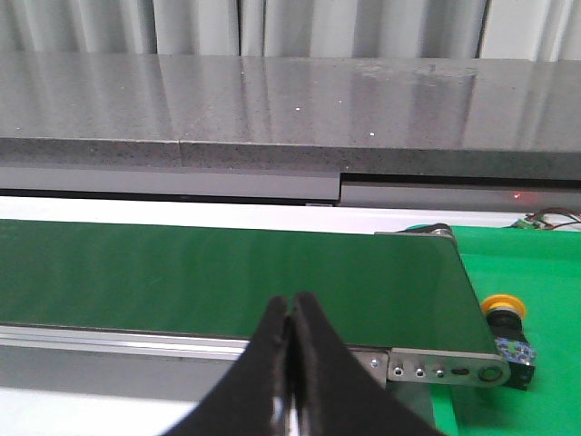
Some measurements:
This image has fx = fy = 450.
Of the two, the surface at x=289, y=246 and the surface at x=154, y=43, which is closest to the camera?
the surface at x=289, y=246
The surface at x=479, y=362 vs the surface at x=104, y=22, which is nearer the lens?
the surface at x=479, y=362
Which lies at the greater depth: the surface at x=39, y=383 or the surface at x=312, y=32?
the surface at x=312, y=32
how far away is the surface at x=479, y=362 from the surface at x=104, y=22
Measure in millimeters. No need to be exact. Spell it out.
one thousand one hundred eighty-three millimetres
